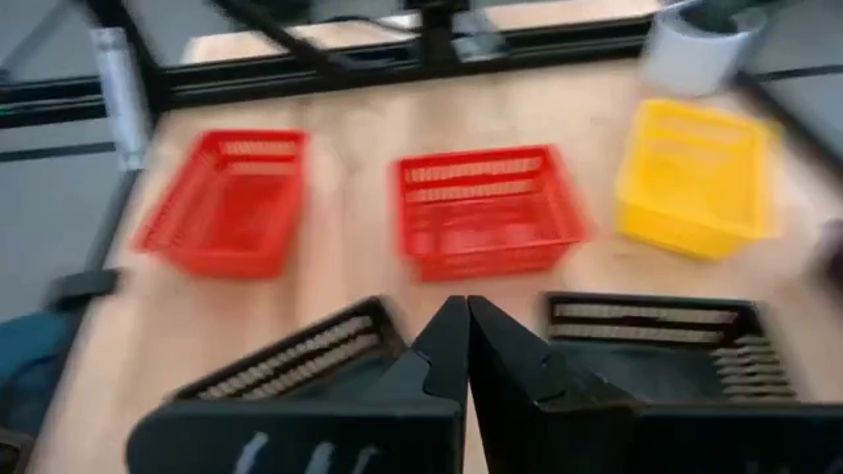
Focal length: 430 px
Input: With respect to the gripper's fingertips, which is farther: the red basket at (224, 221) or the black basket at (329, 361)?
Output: red basket
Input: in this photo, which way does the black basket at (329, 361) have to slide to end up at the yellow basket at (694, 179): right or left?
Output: right
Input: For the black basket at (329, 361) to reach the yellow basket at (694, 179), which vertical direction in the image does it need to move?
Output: up
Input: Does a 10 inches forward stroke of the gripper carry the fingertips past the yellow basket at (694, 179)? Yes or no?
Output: no
